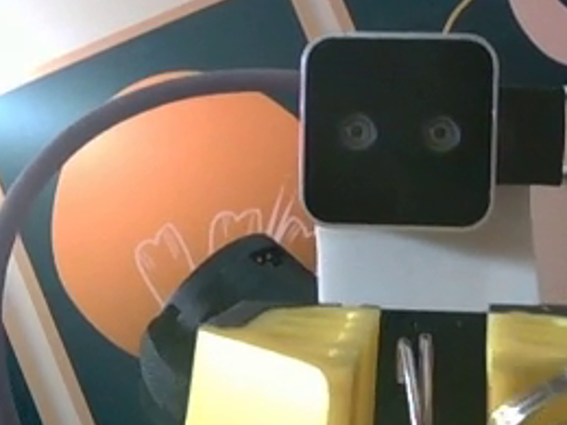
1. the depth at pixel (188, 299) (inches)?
10.5 in.
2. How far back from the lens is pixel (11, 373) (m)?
0.805 m.
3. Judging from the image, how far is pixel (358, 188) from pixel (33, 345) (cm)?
66.8 cm.
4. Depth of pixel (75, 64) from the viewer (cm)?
79.9 cm.
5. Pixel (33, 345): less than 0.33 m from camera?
No.
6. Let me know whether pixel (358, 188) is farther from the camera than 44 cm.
No.
